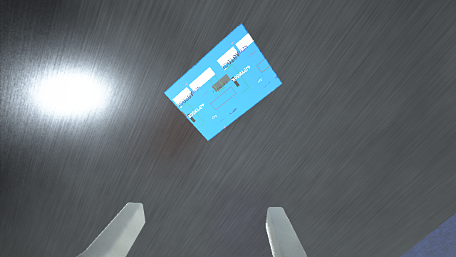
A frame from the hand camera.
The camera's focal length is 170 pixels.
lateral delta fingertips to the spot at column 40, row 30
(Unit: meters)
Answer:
left by 0.157
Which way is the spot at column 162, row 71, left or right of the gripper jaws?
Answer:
left
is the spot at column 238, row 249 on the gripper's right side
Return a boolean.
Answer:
true
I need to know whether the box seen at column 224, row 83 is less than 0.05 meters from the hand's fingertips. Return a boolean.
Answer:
false
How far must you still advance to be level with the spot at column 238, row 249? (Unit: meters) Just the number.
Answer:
0.112
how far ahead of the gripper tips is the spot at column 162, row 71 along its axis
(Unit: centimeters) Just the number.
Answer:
10.4
